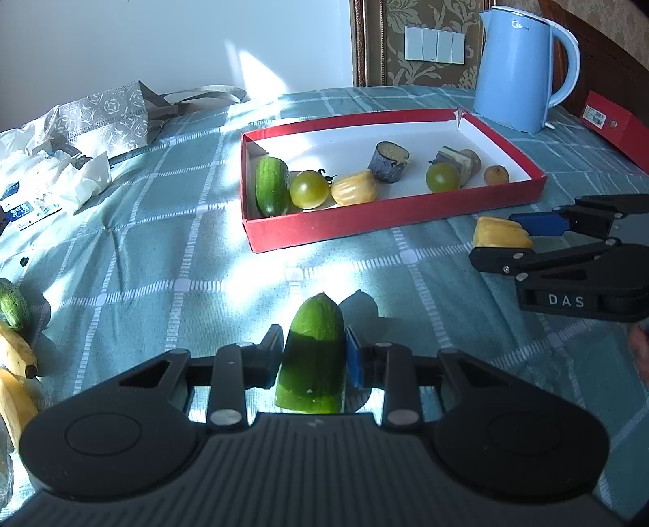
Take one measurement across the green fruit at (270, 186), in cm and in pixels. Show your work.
Real size ≈ 2.8 cm
Edge pixels: (255, 187), (287, 185)
Size in the image = √((287 - 255)² + (187 - 185)²) = 32 px
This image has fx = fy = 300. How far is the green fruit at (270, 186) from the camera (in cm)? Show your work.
Distance from the camera = focal length · real size / size in the image = 300 · 2.8 / 32 = 26.2 cm
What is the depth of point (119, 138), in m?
0.406
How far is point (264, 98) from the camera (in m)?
0.548
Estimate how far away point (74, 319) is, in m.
0.205
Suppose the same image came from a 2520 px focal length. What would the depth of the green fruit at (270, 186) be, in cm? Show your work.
Distance from the camera = focal length · real size / size in the image = 2520 · 2.8 / 32 = 220.5 cm
